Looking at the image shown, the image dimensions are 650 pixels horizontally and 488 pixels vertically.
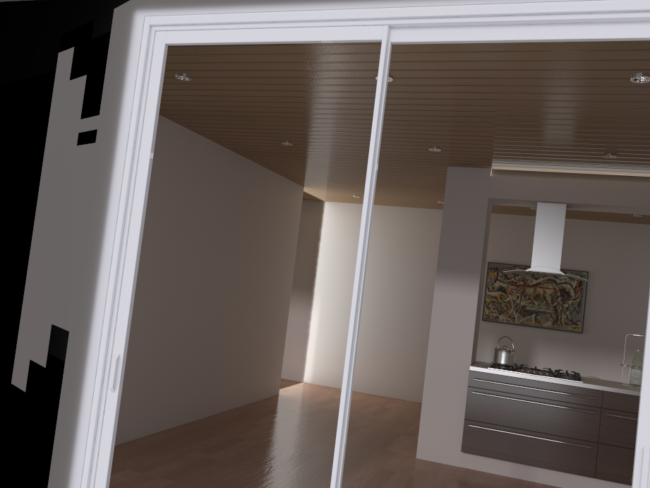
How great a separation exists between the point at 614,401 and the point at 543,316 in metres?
3.13

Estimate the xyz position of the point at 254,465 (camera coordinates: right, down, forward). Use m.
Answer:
(-0.56, 1.74, 4.92)

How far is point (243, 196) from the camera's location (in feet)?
21.9

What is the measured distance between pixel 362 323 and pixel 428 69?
19.6ft

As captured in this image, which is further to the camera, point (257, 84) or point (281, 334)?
point (281, 334)

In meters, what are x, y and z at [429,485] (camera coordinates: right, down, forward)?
(0.82, 1.90, 4.89)

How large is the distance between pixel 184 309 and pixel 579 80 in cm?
392

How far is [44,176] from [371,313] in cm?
643

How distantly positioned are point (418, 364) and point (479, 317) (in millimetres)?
2924

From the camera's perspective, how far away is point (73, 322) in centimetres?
286

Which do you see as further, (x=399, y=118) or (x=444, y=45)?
(x=399, y=118)

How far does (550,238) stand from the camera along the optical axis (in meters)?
5.53

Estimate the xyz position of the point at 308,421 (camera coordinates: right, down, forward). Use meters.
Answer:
(-0.17, 1.89, 6.65)

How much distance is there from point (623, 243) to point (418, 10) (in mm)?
6539

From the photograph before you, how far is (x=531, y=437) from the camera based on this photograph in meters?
5.25

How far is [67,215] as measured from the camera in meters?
2.93

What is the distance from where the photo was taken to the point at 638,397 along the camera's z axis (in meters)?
5.03

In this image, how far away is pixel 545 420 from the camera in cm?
525

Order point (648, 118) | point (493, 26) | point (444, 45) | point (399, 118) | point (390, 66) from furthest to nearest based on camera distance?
point (399, 118), point (648, 118), point (390, 66), point (444, 45), point (493, 26)

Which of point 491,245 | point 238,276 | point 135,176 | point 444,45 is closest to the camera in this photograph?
point 135,176

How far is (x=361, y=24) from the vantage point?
2550 mm

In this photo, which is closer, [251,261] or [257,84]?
[257,84]

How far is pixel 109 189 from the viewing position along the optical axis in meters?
2.87
